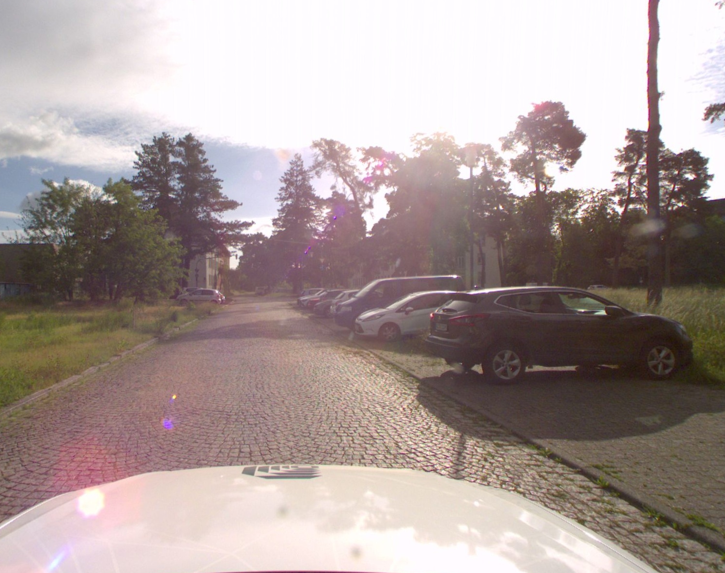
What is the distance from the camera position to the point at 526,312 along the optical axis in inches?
372

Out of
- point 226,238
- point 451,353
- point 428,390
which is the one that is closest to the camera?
point 428,390

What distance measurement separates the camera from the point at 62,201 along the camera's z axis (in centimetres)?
3305

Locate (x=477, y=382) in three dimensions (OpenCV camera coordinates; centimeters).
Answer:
(180, 158, 833)

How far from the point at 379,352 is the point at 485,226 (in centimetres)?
6675

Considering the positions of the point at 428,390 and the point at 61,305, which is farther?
the point at 61,305

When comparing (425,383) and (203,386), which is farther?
(425,383)

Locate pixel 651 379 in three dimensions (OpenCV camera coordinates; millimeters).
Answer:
(4643, 1520, 8881)

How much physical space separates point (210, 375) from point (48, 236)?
35031 mm

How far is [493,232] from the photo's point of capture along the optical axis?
81.5 m

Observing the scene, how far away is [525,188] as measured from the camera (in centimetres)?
6892

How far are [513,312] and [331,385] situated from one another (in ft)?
10.6

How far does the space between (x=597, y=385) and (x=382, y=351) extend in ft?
16.5

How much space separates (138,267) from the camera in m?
33.0

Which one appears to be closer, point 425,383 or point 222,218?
point 425,383

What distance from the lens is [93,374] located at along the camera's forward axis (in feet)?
27.0

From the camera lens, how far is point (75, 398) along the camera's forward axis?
6221 millimetres

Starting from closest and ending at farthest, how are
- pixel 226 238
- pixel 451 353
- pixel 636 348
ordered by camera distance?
pixel 451 353
pixel 636 348
pixel 226 238

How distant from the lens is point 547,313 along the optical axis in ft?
27.7

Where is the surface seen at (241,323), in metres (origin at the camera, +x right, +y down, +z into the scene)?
(-5.28, 1.57, 19.45)

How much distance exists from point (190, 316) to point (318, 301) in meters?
10.1

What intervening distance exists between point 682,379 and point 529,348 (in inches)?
95.4

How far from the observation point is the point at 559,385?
8.20 metres
